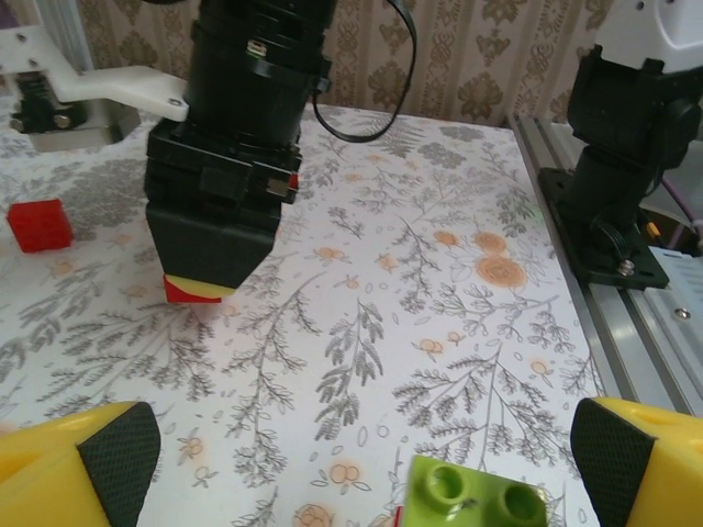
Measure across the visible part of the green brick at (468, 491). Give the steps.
Real size: about 2.9 cm
Endpoints: (408, 491), (542, 491)
Apparent size = 542 - 408 = 134 px
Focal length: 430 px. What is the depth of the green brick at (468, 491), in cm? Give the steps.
Distance = focal length * real size / apparent size = 430 * 2.9 / 134 = 9.3 cm
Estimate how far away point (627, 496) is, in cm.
7.6
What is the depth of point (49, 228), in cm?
31.2
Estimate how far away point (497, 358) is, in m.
0.269
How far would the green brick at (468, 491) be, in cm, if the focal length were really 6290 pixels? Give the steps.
Distance = focal length * real size / apparent size = 6290 * 2.9 / 134 = 136.1 cm
